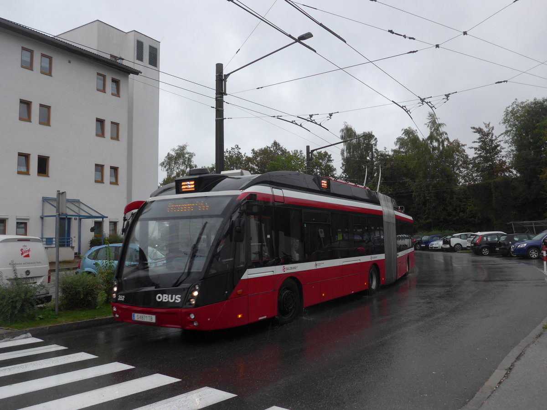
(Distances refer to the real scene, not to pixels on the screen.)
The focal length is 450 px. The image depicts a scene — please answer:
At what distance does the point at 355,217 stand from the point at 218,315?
6.30m

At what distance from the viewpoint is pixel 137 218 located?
27.0 ft

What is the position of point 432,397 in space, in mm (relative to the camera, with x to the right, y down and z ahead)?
(1719, 2079, 4855)

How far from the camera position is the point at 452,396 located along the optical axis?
4871 mm

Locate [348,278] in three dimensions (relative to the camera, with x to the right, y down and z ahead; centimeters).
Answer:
(195, 189, 1161)

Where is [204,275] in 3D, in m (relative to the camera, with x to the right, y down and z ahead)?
(-1.07, 1.10, 6.98)

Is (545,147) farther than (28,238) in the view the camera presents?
Yes

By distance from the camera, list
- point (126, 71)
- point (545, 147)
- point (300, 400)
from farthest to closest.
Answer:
point (545, 147), point (126, 71), point (300, 400)

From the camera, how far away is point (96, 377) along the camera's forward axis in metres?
5.71

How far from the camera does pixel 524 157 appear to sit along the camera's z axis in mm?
53000

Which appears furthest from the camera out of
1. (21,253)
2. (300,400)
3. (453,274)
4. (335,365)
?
(453,274)

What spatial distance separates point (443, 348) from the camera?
267 inches

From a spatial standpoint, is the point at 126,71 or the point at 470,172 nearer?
the point at 126,71

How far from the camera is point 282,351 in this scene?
692 cm

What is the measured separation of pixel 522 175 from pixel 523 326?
2019 inches

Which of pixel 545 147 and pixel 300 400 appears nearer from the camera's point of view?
pixel 300 400

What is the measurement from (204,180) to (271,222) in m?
1.51

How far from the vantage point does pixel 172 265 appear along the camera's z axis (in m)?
7.23

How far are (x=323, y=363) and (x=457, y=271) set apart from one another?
56.0ft

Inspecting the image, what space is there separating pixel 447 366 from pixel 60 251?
81.5 ft

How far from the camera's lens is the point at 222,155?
478 inches

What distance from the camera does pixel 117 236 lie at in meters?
29.6

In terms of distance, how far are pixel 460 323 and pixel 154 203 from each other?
624 centimetres
